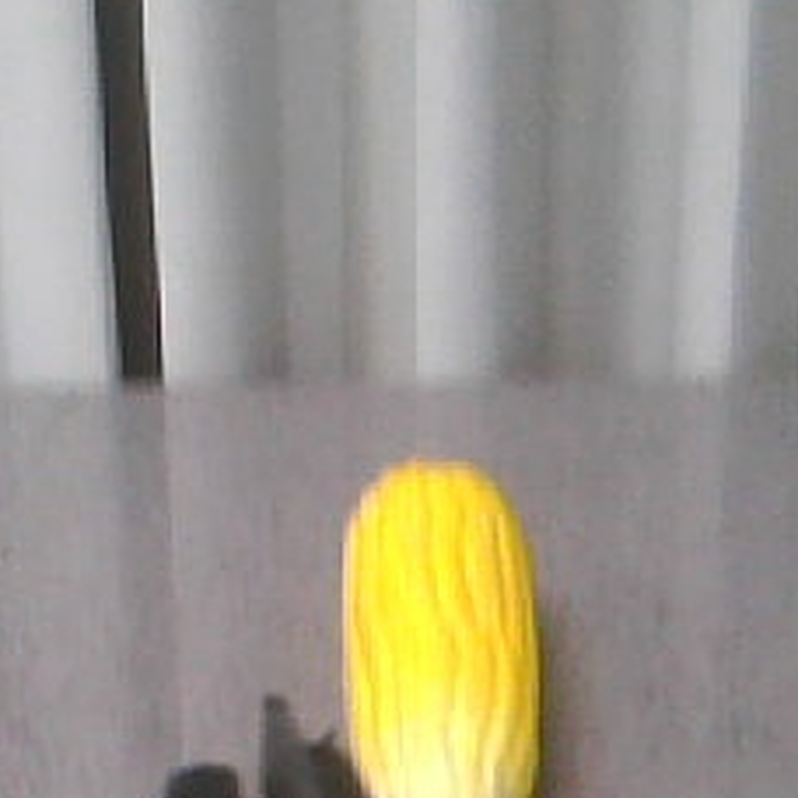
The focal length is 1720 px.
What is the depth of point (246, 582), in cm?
55.0
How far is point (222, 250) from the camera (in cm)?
75.6
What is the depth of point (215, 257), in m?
0.76
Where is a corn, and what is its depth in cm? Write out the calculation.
Location: (439, 572)
Opposite edges: (347, 684), (536, 675)
Span in the image = sqrt((536 - 347)**2 + (684 - 675)**2) = 189 px
True span ~ 4.4 cm
Depth = focal length * true span / span in the image = 1720 * 4.4 / 189 = 40.0 cm
